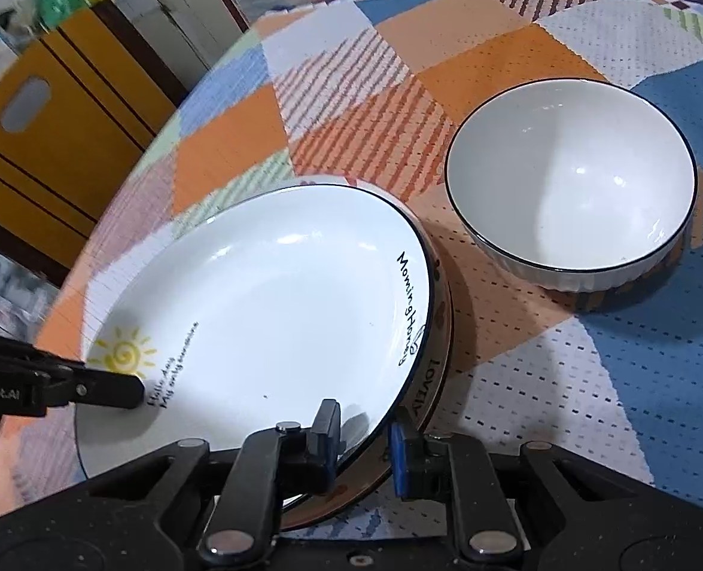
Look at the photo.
Operator: Tell me how far it is between the bowl @ [569, 180] and pixel [290, 188].
Robot: 15.2 cm
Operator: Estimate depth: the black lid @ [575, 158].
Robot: no black lid in view
Operator: So how far away from us is pixel [278, 172] in this picture?
Robot: 35.2 cm
